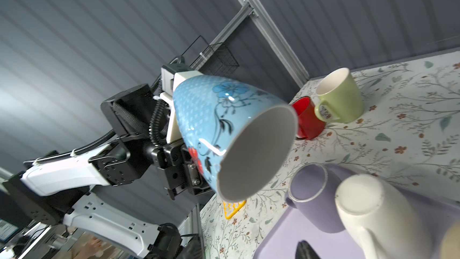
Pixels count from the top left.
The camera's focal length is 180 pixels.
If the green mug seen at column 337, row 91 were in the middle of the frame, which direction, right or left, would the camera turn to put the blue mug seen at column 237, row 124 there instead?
left

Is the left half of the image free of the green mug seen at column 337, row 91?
yes

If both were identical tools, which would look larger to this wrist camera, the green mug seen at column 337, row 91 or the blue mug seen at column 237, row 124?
the blue mug

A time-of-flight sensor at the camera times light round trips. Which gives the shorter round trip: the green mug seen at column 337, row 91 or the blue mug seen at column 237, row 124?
the blue mug

